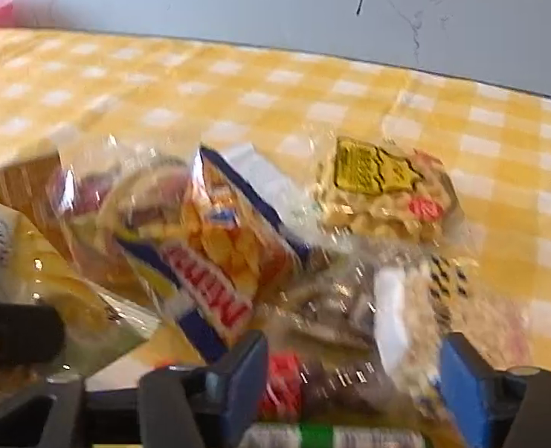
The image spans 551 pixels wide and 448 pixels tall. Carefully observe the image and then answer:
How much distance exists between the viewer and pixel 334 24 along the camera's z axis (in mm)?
1474

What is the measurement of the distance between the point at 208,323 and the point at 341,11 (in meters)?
1.378

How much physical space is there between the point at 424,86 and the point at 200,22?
128.5 cm

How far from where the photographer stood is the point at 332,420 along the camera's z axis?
20.7 cm

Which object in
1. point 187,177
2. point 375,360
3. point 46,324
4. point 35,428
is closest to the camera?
point 35,428

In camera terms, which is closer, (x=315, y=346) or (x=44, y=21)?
(x=315, y=346)

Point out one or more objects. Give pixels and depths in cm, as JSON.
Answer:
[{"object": "green tube", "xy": [335, 447], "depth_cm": 19.2}, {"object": "Mimi bag", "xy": [209, 261], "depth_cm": 22.9}, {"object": "yellow label", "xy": [364, 167], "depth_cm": 31.7}, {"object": "red-capped candy bottle", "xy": [283, 388], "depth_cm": 20.8}]

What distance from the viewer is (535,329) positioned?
25.7 centimetres

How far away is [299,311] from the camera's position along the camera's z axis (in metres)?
0.244

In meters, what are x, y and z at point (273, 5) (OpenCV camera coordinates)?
(-0.018, -0.616, 1.504)

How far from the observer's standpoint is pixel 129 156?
0.279 meters

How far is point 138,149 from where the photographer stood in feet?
0.934

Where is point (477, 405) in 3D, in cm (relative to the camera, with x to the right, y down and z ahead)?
(3.4, 3.2, 8.9)

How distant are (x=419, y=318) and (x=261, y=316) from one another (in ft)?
0.232

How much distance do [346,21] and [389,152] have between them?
4.057ft

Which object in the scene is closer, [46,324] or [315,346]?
[46,324]

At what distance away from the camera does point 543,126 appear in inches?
16.66

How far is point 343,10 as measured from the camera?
144.1 centimetres
